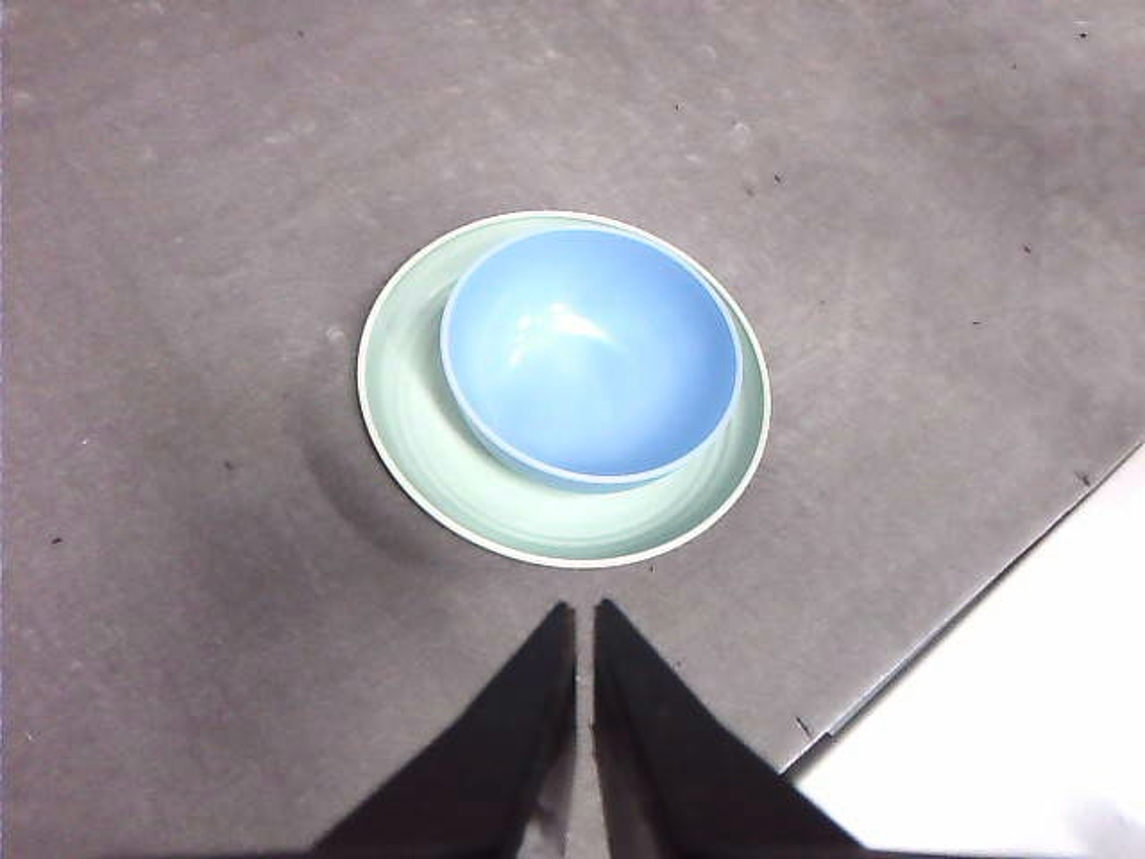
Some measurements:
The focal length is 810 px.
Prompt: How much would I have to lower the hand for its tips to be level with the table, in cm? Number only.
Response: 23.4

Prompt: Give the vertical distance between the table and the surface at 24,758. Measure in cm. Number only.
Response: 0.0

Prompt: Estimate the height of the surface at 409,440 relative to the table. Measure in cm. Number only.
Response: 1.5

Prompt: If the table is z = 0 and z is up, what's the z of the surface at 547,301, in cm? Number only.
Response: 1.8

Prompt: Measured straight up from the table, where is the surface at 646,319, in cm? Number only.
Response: 2.2

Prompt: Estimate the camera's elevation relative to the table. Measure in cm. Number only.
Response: 35.5

